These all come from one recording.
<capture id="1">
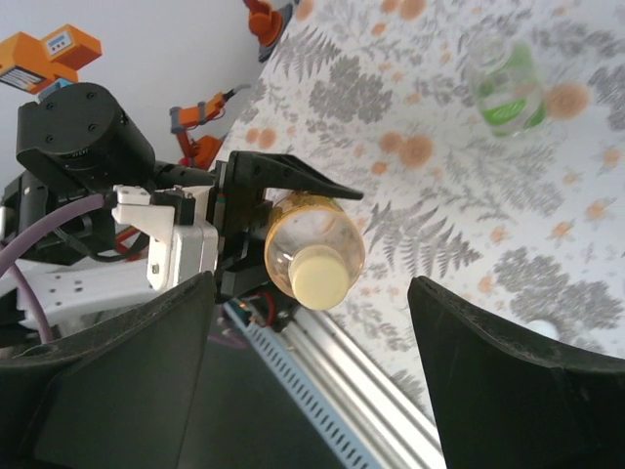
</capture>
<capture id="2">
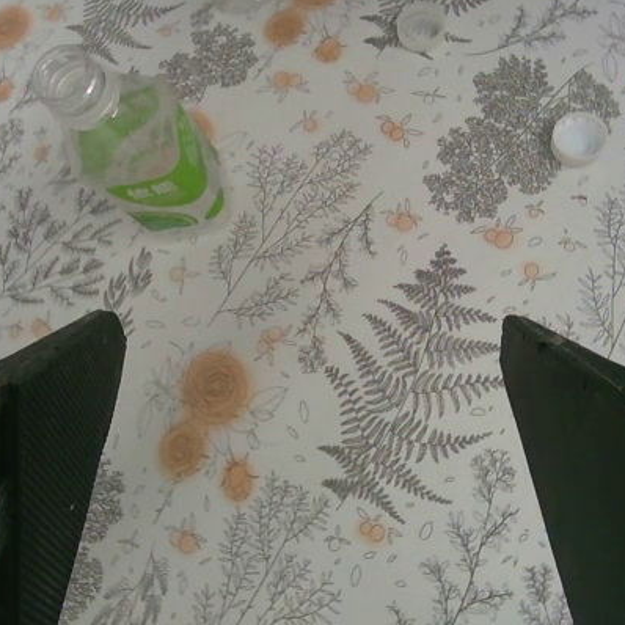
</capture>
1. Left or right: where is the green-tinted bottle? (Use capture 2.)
Left
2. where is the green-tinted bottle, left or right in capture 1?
Right
